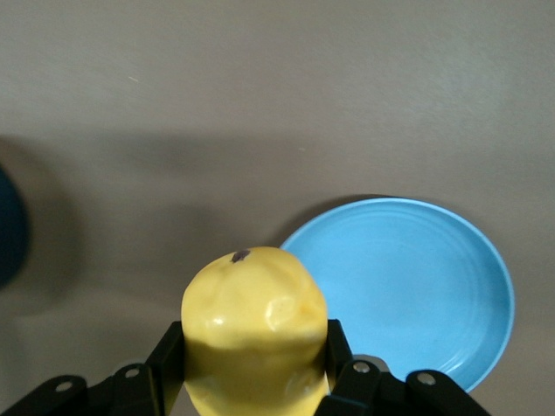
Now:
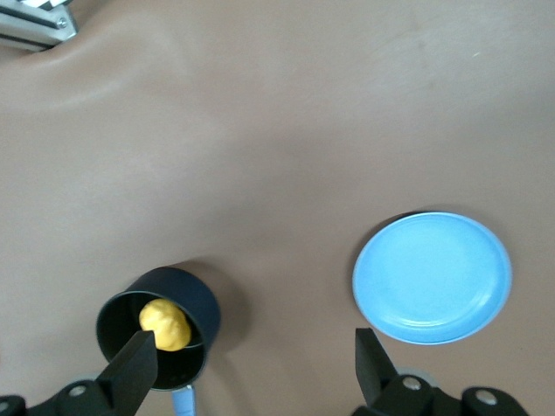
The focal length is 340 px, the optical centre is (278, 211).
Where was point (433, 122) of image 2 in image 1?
[494, 56]
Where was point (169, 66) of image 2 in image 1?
out of view
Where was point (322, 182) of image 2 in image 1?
[275, 83]
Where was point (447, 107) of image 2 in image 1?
[530, 38]
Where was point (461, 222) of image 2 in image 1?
[465, 239]
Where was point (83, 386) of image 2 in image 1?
on the gripper
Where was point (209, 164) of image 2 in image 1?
out of view
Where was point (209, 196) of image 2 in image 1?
[68, 26]
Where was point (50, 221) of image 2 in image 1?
out of view
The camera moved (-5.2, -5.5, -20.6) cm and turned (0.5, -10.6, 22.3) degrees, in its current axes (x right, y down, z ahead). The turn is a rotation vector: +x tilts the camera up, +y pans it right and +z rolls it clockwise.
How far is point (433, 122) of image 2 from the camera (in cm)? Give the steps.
Match in image 1: (494, 56)
Lens distortion: small
With the camera's turn undone = (494, 56) rotated by (-0.5, 10.6, -22.3) degrees = (502, -52)
Shift in y = -52 - 122 = -174 px
Pixels from centre = -52 - 211 = -263 px
Depth = (focal length * move down - pixels from centre * move ahead) / shift = (340 * (-5.5) - (-263) * (-20.6)) / (-174) = (-1870 - 5417.8) / (-174) = -7287.8 / (-174) = 41.9 cm
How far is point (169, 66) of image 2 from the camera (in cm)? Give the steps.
Match in image 1: out of view, so can't triangulate
Estimated depth: about 44.5 cm
